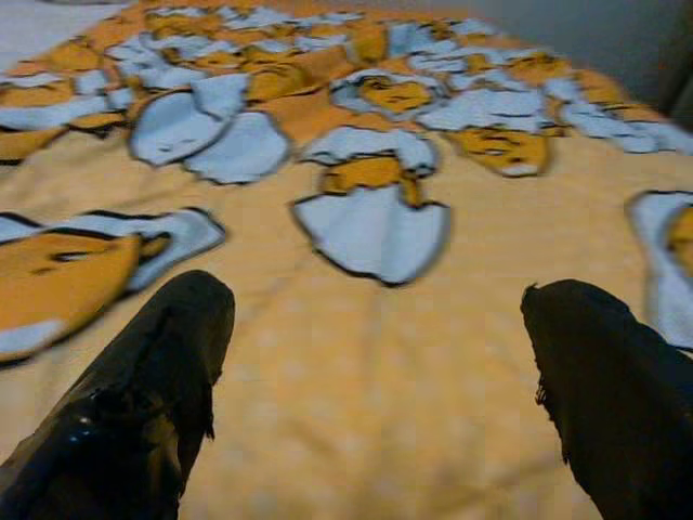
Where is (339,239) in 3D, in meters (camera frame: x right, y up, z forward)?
(-0.005, 0.013, 0.329)

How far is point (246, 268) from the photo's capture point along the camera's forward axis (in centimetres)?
29.9

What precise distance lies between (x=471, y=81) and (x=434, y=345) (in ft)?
1.716

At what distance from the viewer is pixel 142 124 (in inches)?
17.25

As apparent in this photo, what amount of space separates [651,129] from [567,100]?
0.111 meters

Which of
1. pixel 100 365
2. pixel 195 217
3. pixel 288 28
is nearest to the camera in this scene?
pixel 100 365

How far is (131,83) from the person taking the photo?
54.2 centimetres

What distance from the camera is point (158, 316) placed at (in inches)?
2.96

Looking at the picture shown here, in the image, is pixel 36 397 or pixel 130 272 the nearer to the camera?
pixel 36 397

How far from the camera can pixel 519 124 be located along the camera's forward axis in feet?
1.724

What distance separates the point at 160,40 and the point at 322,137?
500mm

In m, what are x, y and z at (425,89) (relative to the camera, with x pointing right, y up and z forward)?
(0.111, 0.238, 0.621)

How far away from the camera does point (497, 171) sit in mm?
422

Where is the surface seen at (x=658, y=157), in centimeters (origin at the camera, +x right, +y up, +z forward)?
(34.0, 10.9, 47.7)

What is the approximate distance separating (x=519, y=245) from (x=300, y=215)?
0.561 feet

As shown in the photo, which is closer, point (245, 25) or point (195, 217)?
point (195, 217)

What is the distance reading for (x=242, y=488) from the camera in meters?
0.201

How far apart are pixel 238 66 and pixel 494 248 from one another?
20.25 inches

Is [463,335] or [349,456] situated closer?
[349,456]

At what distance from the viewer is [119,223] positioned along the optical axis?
31.9 cm

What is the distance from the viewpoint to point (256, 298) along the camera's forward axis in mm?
278

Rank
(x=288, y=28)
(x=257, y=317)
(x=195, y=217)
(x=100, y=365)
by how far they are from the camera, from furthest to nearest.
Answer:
(x=288, y=28)
(x=195, y=217)
(x=257, y=317)
(x=100, y=365)

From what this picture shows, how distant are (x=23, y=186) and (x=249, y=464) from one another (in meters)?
0.298
